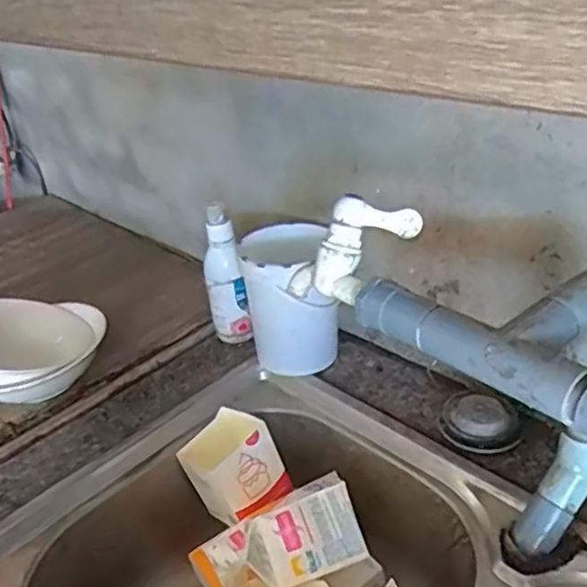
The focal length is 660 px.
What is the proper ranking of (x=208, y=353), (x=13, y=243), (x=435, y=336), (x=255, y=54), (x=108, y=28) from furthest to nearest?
(x=13, y=243), (x=208, y=353), (x=435, y=336), (x=108, y=28), (x=255, y=54)

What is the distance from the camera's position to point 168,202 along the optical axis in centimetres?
101.1

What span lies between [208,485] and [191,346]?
0.208 metres

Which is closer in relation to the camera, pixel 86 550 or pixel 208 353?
pixel 86 550

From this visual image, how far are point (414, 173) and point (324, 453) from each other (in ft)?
1.005

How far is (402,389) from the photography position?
2.339 feet

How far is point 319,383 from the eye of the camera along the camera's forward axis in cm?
73.7

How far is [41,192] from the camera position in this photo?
4.433 feet

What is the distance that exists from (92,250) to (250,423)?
484 millimetres

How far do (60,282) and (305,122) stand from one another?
479mm

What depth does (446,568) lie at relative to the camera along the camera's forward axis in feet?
2.007

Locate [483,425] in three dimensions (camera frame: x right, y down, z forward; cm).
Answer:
(18.1, 12.5, 62.7)

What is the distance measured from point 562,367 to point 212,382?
1.510 feet

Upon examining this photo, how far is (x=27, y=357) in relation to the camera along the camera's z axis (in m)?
0.742

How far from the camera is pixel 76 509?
619 mm

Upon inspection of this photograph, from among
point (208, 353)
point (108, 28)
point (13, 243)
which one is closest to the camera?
point (108, 28)

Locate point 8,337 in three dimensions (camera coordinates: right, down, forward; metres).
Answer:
(-0.324, 0.050, 0.739)

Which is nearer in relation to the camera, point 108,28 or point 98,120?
point 108,28

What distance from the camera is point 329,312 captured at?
715 millimetres

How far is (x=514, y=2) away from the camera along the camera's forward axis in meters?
0.144

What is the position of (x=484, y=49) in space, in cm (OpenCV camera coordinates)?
(4.4, -5.7, 15.4)

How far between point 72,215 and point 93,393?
53.1cm
